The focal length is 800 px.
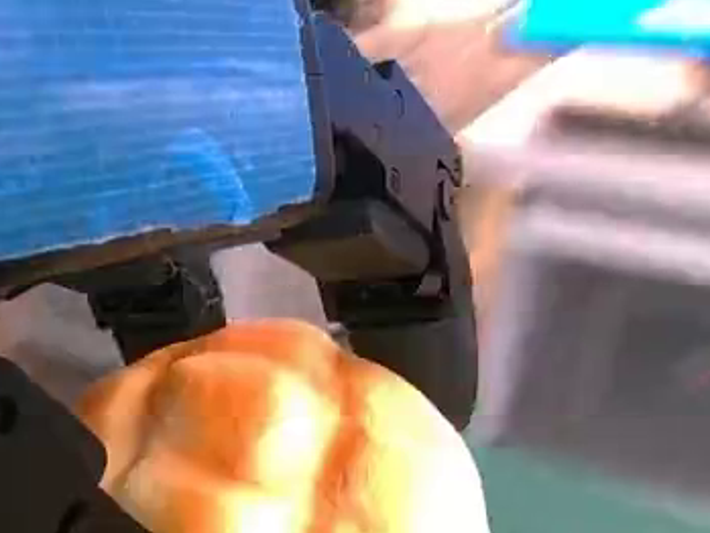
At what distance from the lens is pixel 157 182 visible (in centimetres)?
7.0

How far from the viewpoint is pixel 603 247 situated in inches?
50.16

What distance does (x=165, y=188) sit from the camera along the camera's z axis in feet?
0.233

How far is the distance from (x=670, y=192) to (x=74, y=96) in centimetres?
117.3

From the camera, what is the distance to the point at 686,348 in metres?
1.283

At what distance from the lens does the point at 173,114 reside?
0.071 m

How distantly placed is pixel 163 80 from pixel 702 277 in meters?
1.276

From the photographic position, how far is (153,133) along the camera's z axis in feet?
0.228

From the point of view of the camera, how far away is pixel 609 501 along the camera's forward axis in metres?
0.436

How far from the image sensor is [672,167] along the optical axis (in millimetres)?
1170

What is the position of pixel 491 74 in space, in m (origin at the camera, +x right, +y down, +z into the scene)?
(0.237, -0.332, 1.452)

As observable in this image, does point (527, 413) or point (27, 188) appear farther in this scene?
point (527, 413)

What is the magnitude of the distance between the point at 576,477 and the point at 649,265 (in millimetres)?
874

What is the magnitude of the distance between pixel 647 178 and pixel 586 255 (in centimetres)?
17.9

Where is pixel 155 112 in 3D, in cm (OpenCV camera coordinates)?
(-1.7, -1.3, 7.0)

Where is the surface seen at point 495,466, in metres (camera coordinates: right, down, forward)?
(0.081, 0.116, 0.455)

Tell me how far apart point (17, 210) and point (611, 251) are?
50.53 inches

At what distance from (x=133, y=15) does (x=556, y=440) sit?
1437 mm

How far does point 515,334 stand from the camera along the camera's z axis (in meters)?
1.385
